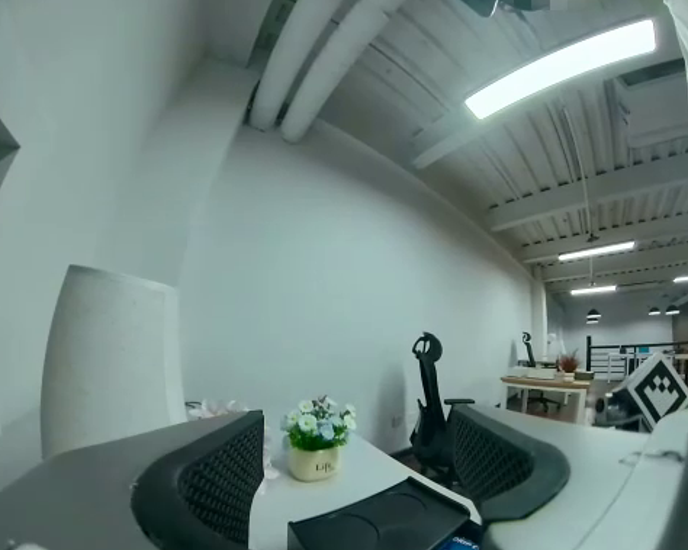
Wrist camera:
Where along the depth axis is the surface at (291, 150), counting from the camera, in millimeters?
Looks like 1404 millimeters.
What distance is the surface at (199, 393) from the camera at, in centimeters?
It's about 90 centimeters away.
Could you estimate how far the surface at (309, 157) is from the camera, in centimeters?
About 147 centimeters from the camera.
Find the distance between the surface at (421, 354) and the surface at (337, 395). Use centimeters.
About 60 centimeters.
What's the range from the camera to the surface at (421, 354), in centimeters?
116 centimeters.
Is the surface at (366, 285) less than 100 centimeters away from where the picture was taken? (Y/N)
N
